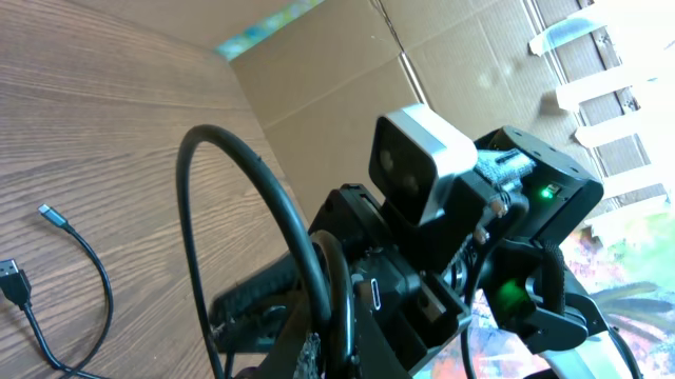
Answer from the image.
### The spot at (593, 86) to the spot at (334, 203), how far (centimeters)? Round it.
I get 87cm.

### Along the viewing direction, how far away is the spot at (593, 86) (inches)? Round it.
I'd estimate 31in.

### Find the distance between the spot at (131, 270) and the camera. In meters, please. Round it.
Depth: 0.43m.

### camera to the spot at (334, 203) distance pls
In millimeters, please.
Maybe 194mm.

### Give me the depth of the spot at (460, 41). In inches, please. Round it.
Somewhere near 33in.

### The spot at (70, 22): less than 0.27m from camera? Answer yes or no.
no

